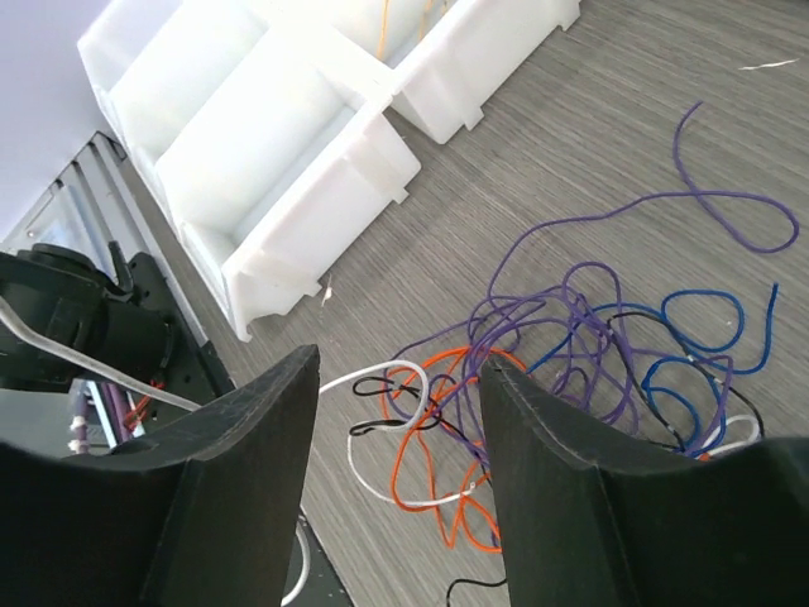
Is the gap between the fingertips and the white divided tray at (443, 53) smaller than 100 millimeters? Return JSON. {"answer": false}
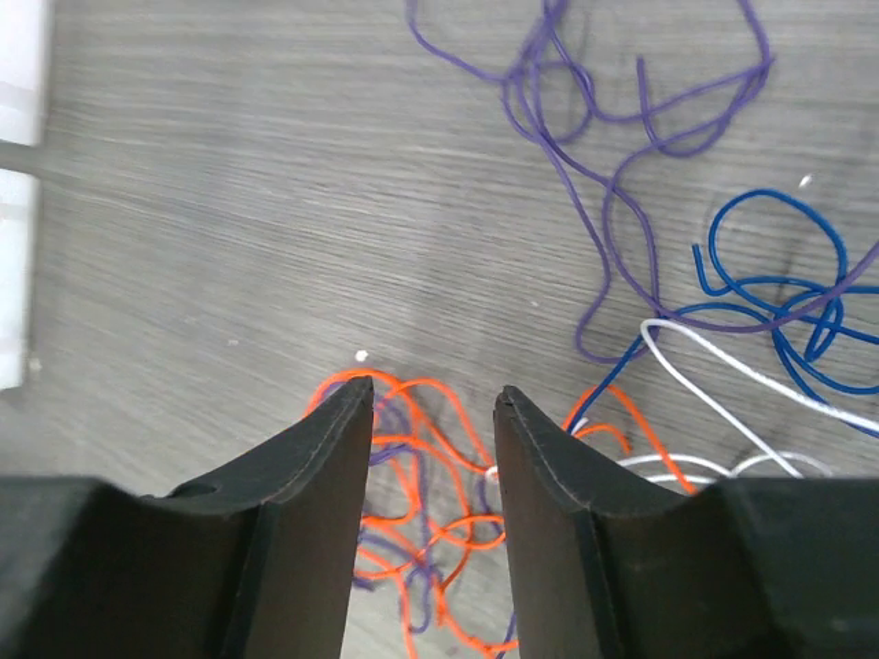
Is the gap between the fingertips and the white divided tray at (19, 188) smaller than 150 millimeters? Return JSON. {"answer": false}
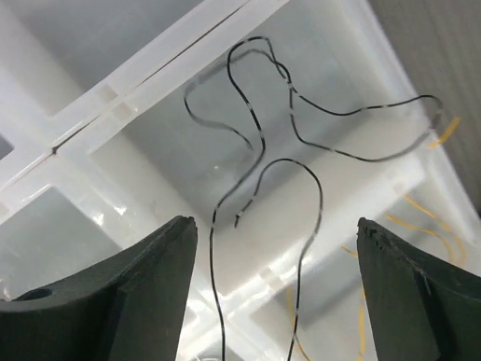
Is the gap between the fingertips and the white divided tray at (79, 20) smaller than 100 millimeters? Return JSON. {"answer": false}
